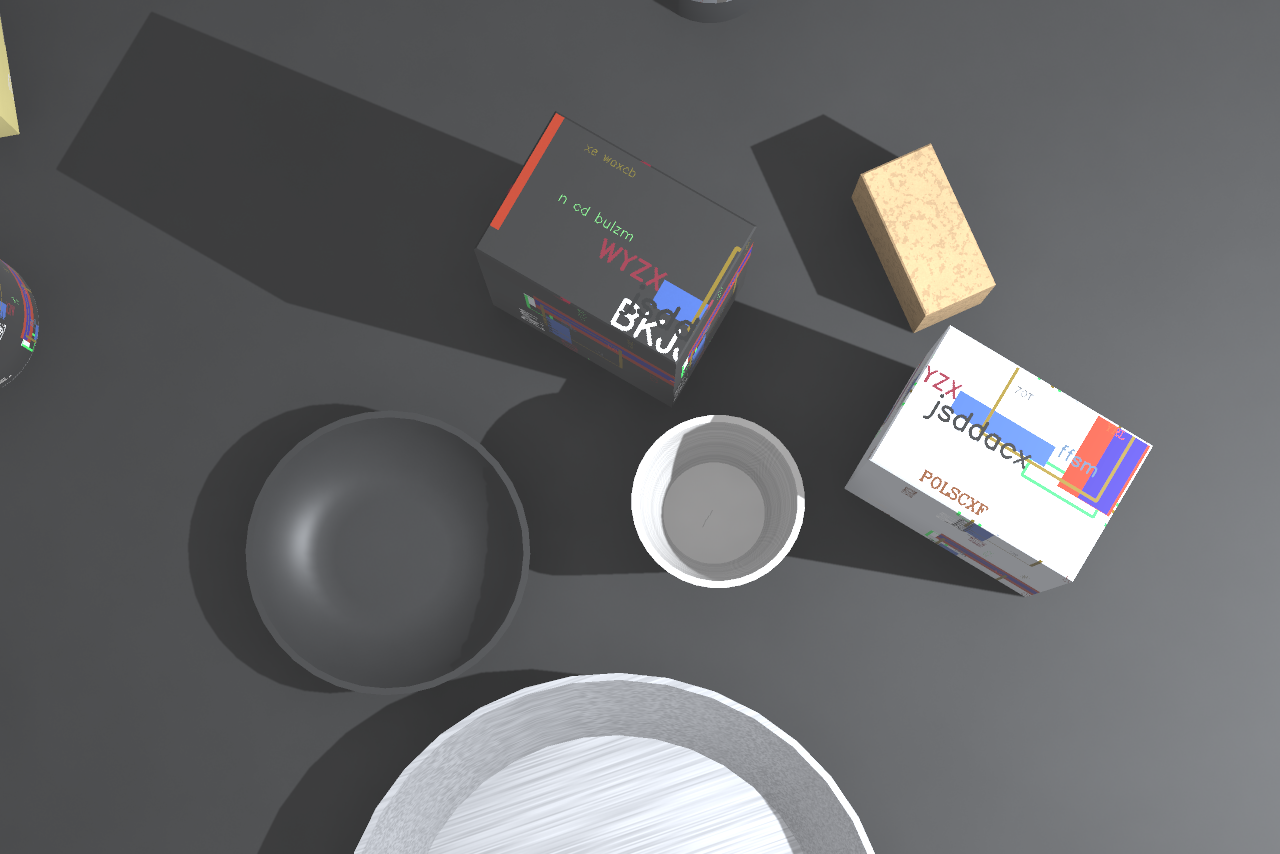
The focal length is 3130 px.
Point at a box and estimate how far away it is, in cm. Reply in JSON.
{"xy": [922, 238], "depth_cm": 135.3}
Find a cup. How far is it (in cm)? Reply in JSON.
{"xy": [718, 501], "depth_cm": 140.0}
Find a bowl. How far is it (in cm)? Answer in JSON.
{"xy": [387, 552], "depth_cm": 139.8}
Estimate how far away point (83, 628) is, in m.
1.399
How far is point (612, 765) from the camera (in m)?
1.389
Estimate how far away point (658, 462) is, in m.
1.346
